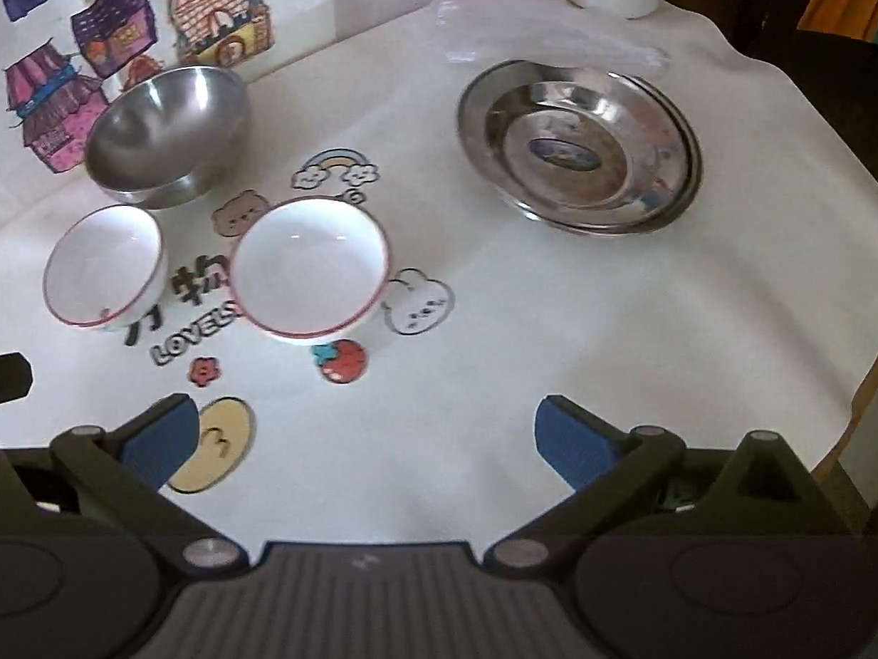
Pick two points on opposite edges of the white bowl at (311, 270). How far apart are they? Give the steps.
True span ≈ 8.6 cm
Opposite edges: (248, 320), (373, 218)
Apparent span = sqrt((373 - 248)^2 + (320 - 218)^2) = 161 px
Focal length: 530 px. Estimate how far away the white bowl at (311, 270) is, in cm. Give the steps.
Distance = focal length * true span / apparent span = 530 * 8.6 / 161 = 28.3 cm
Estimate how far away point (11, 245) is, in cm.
35.2
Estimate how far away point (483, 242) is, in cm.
31.3
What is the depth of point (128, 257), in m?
0.32
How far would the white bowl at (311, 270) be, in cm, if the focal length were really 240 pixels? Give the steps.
Distance = focal length * true span / apparent span = 240 * 8.6 / 161 = 12.8 cm
